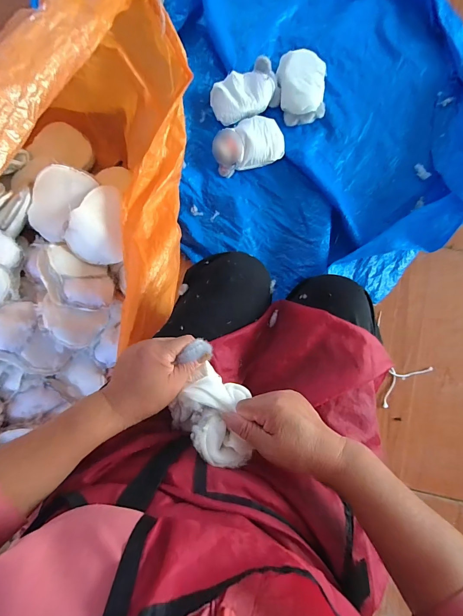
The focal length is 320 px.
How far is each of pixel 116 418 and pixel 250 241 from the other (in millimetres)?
586

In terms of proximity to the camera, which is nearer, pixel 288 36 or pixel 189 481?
pixel 189 481

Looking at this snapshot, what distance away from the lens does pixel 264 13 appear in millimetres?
886

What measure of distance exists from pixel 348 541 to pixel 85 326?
0.631 meters

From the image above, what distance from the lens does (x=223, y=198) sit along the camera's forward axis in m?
0.843

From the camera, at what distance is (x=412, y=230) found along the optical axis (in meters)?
0.762

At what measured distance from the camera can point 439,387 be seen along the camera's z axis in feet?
2.546

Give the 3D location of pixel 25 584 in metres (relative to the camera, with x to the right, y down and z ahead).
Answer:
(-0.119, 0.160, 0.183)

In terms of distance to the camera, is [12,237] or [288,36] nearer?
[12,237]

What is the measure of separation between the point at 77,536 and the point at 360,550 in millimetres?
301

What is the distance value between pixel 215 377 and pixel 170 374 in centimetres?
5.7

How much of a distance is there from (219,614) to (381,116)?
1037 millimetres

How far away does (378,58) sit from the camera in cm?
85.8

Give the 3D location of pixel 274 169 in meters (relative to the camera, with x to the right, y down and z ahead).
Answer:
(0.117, -0.374, 0.859)

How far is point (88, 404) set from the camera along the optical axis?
33.6 centimetres

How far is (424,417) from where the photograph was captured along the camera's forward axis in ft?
2.507

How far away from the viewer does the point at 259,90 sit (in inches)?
32.37

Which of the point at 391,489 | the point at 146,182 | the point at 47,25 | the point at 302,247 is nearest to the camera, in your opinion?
the point at 391,489

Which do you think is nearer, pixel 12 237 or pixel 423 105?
pixel 12 237

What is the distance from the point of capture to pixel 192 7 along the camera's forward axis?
0.876 metres

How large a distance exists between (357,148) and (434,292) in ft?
1.396

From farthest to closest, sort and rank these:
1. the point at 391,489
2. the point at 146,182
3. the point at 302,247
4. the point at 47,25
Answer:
the point at 302,247 → the point at 146,182 → the point at 47,25 → the point at 391,489

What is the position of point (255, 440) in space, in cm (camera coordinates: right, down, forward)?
(2.5, 13.8, 33.1)
